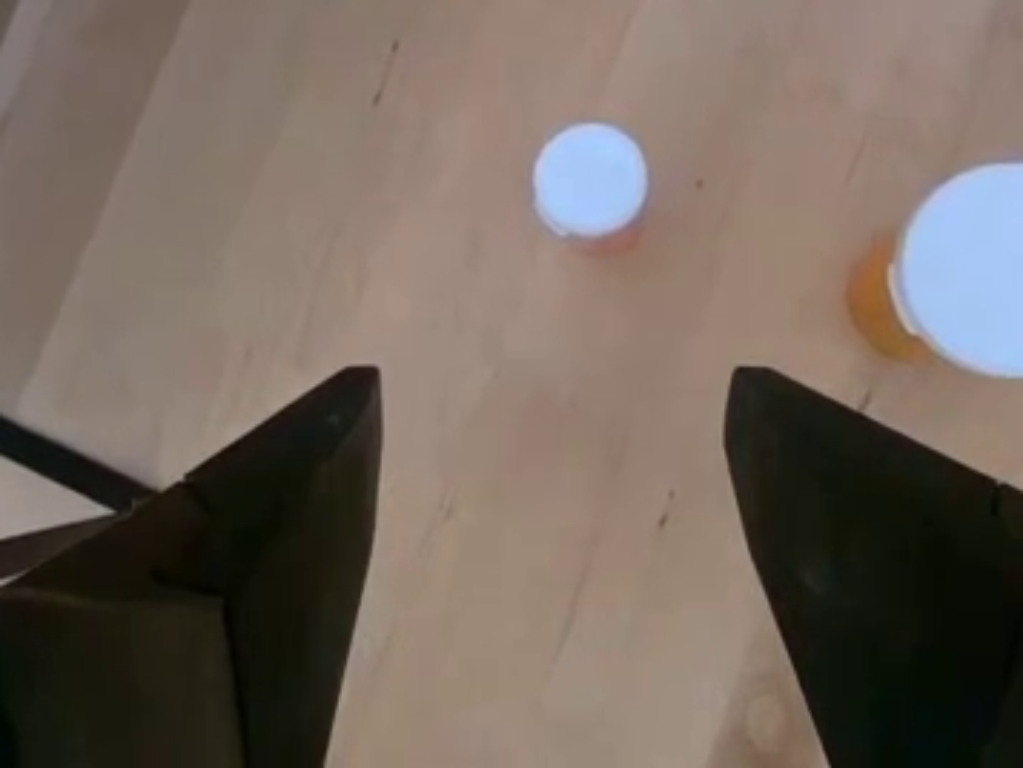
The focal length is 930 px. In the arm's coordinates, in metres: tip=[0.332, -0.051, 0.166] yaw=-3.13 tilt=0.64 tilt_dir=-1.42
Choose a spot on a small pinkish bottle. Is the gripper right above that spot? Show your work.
Small pinkish bottle: at (588, 164)
Spot straight below the gripper: (560, 490)
Offset right in the image ≈ 0.010 m
Offset up in the image ≈ 0.072 m
Image right, in the arm's axes = (cos(yaw), sin(yaw)) = (cos(-3.13), sin(-3.13)) = (-1.000, -0.012)
Image up, in the arm's axes = (-sin(yaw), cos(yaw)) = (0.012, -1.000)
Move = offset right × image right + offset up × image up = 0.010 × (-1.000, -0.012) + 0.072 × (0.012, -1.000) = (-0.009, -0.072) m
Target = tip + move = (0.332, -0.051) + (-0.009, -0.072) = (0.323, -0.123) m
Distance to move = √((-0.009)² + (-0.072)²) = 0.073 m
Lined up (within 0.02 m)? 0.073 ≥ 0.02, so no
